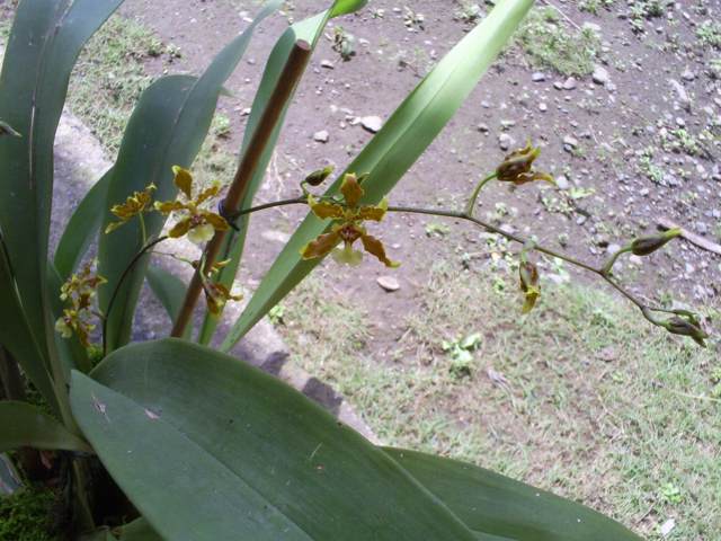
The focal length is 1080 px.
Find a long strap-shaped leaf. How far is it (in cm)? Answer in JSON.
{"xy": [82, 228], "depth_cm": 81.3}
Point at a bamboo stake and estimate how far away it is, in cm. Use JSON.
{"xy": [247, 170], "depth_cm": 61.6}
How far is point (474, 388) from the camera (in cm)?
117.2
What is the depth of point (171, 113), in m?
0.747
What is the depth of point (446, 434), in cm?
111.7
